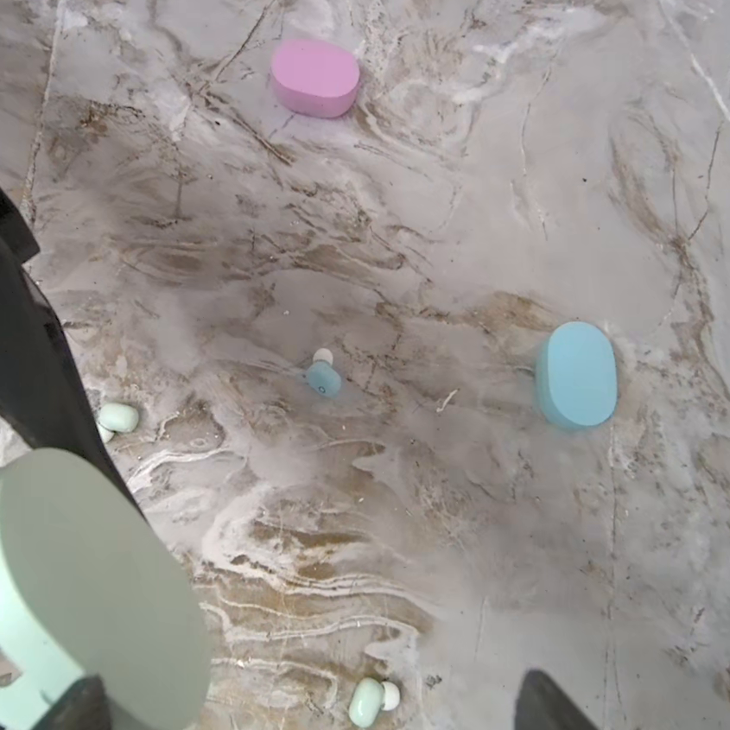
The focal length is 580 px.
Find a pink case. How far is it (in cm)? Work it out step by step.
Position in the image: (316, 71)
Opposite edges: (271, 71), (358, 85)
Apparent size = sqrt((358 - 271)^2 + (85 - 71)^2) = 88 px
Physical size ≈ 5.8 cm
Distance from the camera = focal length * physical size / apparent size = 580 * 5.8 / 88 = 38.2 cm
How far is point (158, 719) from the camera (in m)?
0.101
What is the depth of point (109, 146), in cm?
38.8
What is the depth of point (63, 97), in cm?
39.6
